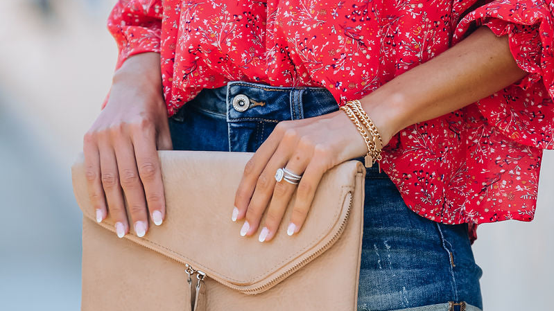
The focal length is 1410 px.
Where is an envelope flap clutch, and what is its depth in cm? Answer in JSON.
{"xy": [215, 227], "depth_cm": 138.3}
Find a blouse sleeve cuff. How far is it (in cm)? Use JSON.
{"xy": [515, 33], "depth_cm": 138.9}
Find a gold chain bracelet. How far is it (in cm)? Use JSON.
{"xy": [365, 130], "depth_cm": 134.8}
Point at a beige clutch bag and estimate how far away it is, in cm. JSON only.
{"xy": [224, 269], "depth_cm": 136.5}
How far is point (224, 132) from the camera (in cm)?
148.9
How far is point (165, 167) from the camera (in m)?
1.413
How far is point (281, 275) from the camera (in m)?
1.342
